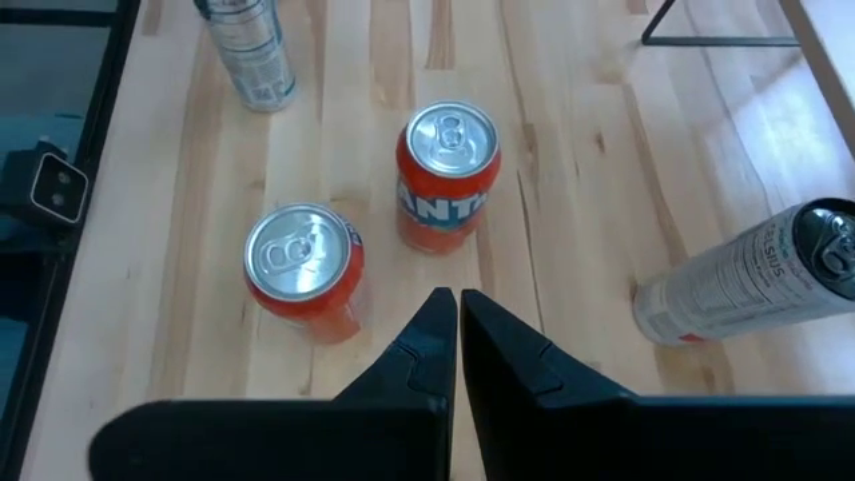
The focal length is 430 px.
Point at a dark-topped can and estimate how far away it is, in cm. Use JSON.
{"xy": [772, 279], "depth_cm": 21.8}
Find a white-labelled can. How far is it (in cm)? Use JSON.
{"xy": [245, 28], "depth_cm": 31.6}
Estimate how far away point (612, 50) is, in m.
0.452
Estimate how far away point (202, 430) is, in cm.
3.4
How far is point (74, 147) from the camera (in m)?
0.371
